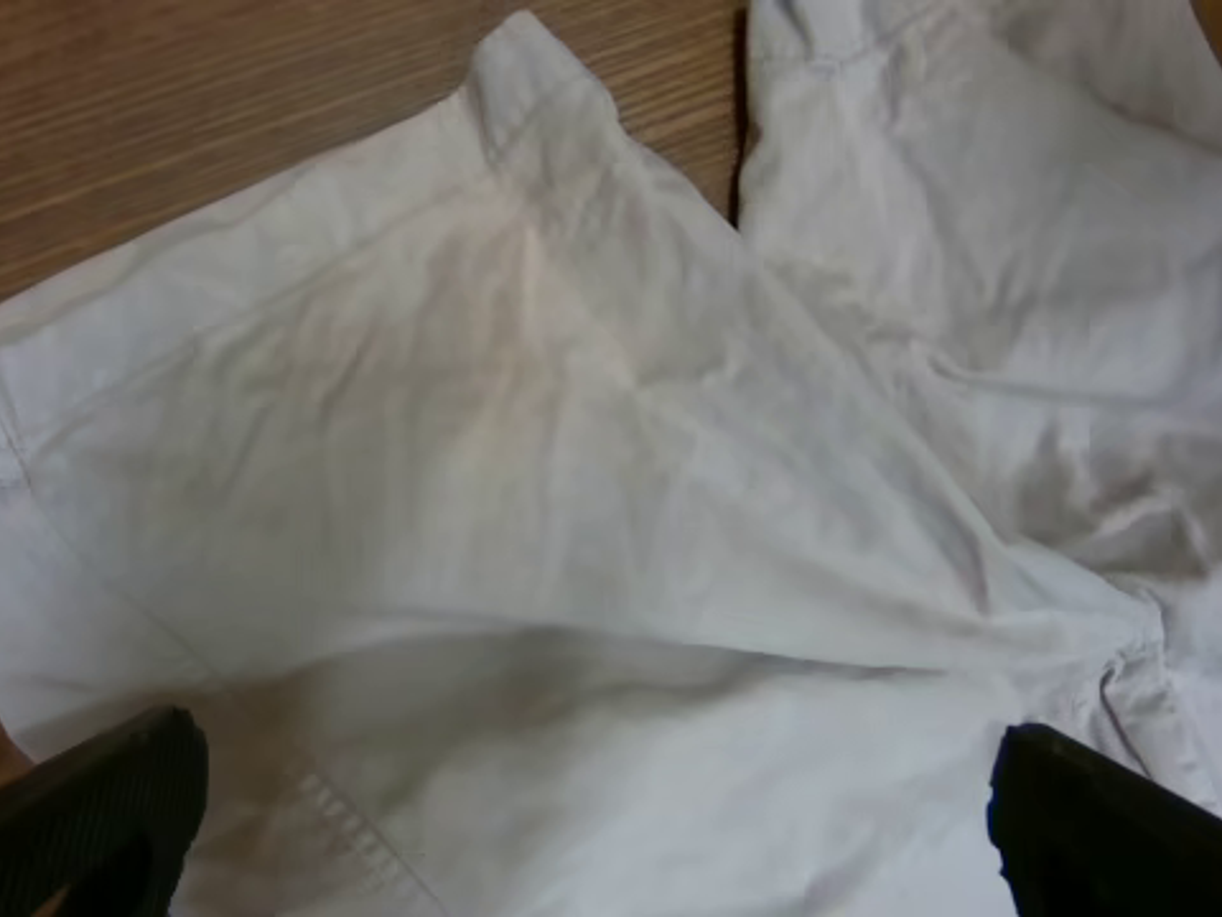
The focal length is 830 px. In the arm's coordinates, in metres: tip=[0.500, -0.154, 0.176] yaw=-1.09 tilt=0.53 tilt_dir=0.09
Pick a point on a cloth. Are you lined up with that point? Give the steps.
Cloth: pixel (604, 518)
Going straight down, the gripper lands at: (476, 577)
Gap right in the picture ≈ 0.043 m
Gap up in the picture ≈ 0.020 m
Picture right, in the arm's axes = (cos(yaw), sin(yaw)) = (cos(-1.09), sin(-1.09)) = (0.462, -0.887)
Picture up, in the arm's axes = (-sin(yaw), cos(yaw)) = (0.887, 0.462)
Move = gap right × picture right + gap up × picture up = 0.043 × (0.462, -0.887) + 0.020 × (0.887, 0.462) = (0.038, -0.029) m
New position = tip + move = (0.500, -0.154) + (0.038, -0.029) = (0.538, -0.183) m
Length of the move = √(0.038² + (-0.029)²) = 0.048 m
Lined up (within 0.02 m)? 0.048 ≥ 0.02, so no
